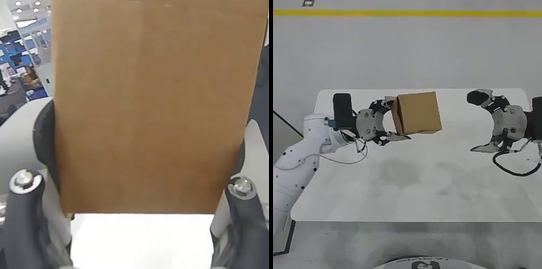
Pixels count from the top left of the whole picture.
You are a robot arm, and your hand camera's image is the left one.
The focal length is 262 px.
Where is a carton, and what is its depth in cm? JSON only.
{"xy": [155, 92], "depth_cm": 10.1}
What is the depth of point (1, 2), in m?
6.280
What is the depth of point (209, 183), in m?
0.113
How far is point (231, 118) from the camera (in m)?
0.105
